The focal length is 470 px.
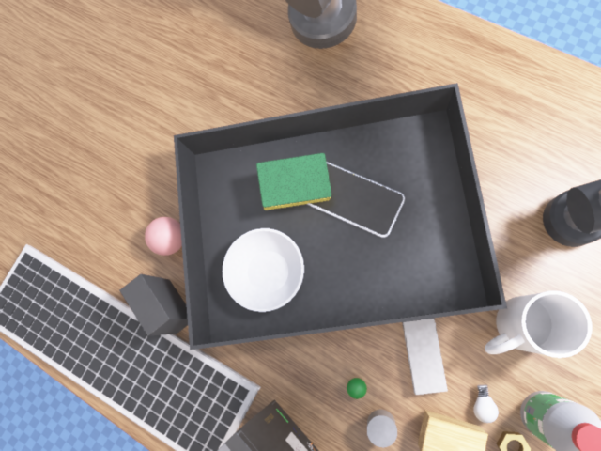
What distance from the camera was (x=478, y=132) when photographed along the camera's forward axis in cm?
69.1

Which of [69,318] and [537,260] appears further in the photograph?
[69,318]

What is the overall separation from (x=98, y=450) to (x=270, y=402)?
1.04 m

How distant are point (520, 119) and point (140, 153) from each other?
1.917 ft

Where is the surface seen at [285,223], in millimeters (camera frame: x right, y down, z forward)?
(-23, -3, 704)

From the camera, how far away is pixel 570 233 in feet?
2.01

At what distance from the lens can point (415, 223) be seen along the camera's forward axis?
2.218 feet

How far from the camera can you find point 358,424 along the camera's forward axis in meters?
0.64

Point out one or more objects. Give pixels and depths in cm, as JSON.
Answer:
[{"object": "sponge", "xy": [294, 181], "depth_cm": 65.9}, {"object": "ball", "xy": [356, 388], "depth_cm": 62.1}, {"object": "phone", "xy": [361, 201], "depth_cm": 68.5}, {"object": "mug", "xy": [544, 323], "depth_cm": 62.6}]

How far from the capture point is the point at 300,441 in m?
0.61

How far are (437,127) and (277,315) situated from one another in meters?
0.36

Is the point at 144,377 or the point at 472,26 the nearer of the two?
the point at 144,377

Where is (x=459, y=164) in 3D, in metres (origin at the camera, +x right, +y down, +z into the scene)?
(0.227, -0.086, 0.673)

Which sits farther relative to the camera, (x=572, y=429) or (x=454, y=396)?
(x=454, y=396)

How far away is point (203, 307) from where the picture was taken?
2.214 feet

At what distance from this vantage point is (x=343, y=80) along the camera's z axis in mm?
738

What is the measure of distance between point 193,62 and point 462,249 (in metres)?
0.52

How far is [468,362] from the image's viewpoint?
63.3 centimetres
